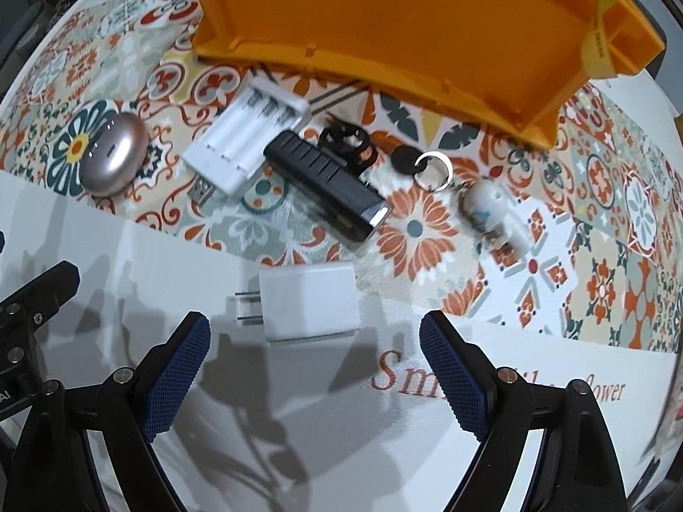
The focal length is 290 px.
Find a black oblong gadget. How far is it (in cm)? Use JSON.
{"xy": [351, 205], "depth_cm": 13.9}
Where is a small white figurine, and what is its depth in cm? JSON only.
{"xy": [485, 203], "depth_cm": 14.2}
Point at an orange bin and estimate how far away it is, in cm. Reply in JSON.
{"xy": [424, 4], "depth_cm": 10.8}
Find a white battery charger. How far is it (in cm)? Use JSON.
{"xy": [227, 158], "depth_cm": 17.0}
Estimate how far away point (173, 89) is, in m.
0.193
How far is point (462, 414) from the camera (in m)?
0.069
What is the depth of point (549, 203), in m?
0.165
